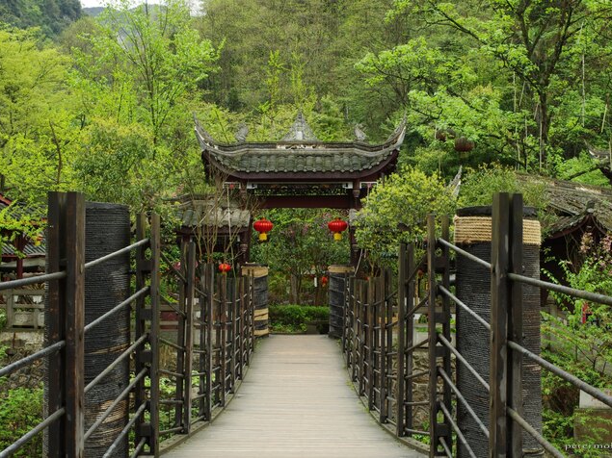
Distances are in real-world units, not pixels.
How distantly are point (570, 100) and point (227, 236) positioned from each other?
794 cm

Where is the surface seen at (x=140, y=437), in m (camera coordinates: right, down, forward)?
(-0.84, 1.06, 3.90)

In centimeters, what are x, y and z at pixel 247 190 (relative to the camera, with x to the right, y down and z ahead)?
(-113, -73, 1473)

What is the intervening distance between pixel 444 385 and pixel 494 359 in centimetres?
179

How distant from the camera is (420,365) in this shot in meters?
11.4

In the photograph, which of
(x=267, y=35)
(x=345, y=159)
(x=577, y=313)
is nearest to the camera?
(x=577, y=313)

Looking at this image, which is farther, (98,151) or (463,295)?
(98,151)

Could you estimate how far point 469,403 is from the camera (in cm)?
347

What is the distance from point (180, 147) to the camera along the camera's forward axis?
21011 millimetres

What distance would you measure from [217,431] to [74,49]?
59.6 ft

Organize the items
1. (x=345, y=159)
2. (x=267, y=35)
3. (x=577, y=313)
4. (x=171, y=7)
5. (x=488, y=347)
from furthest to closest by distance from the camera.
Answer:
(x=267, y=35) > (x=171, y=7) > (x=345, y=159) > (x=577, y=313) > (x=488, y=347)

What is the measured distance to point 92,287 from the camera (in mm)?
3224

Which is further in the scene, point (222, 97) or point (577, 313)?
point (222, 97)

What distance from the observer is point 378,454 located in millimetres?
4663

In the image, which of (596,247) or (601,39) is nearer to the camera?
(596,247)

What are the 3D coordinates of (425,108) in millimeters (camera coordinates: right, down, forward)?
(2578, -2609, 16470)

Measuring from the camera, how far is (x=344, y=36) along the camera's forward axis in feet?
107

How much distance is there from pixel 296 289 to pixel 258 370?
9797 millimetres

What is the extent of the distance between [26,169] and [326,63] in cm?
1943

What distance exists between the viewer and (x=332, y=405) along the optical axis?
283 inches

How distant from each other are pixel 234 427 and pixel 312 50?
2831cm

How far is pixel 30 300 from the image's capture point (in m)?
15.7

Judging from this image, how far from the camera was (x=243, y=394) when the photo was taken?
8.06 metres
